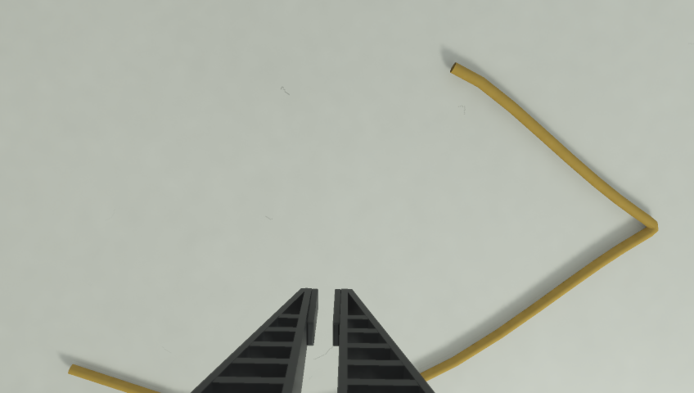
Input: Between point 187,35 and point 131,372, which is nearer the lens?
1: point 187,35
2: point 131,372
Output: 1
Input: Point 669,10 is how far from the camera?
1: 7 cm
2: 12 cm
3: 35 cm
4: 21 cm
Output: 4
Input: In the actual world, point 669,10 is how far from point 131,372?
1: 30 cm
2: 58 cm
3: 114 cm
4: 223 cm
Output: 1
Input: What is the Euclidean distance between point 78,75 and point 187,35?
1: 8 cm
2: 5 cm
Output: 2
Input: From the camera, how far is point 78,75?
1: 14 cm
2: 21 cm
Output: 2
